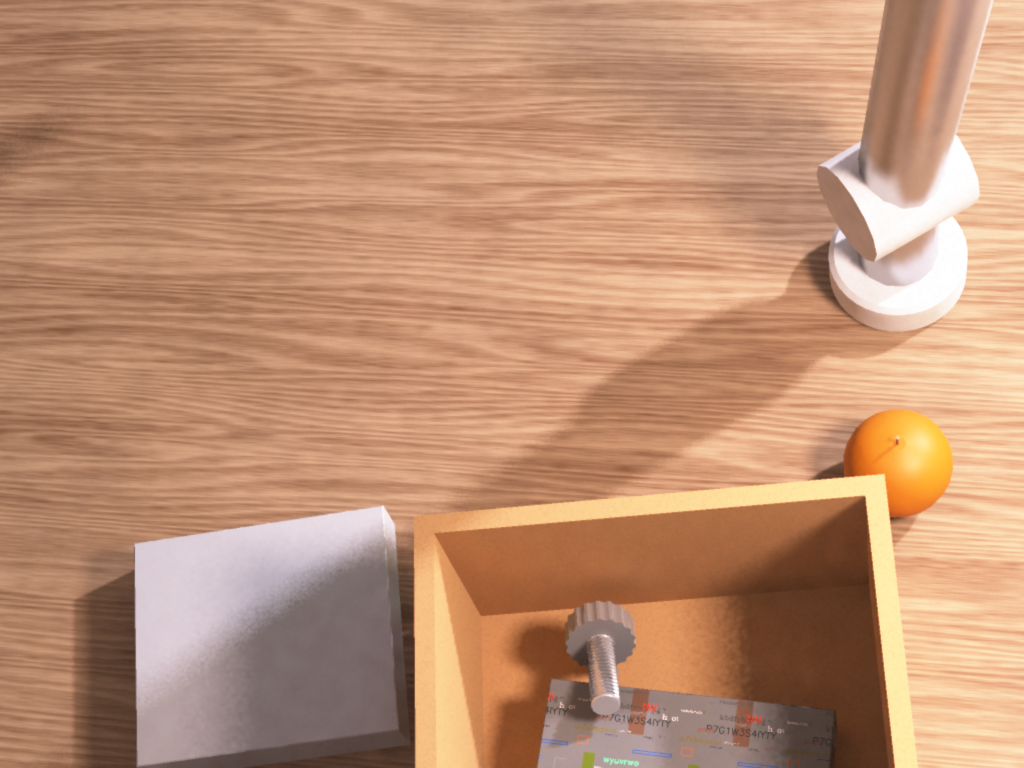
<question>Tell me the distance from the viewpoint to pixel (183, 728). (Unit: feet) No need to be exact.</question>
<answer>~5ft</answer>
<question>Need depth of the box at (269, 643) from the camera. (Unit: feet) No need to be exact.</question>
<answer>~5ft</answer>
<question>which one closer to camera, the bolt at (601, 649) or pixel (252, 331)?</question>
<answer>the bolt at (601, 649)</answer>
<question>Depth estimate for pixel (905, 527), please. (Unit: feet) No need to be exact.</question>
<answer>~5ft</answer>
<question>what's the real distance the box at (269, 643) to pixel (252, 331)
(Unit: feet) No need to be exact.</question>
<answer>~1ft</answer>
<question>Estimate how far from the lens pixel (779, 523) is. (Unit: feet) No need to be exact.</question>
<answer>~4ft</answer>
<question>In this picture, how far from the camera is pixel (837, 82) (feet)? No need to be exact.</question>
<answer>~5ft</answer>
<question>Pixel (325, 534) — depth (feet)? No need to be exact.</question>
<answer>~5ft</answer>
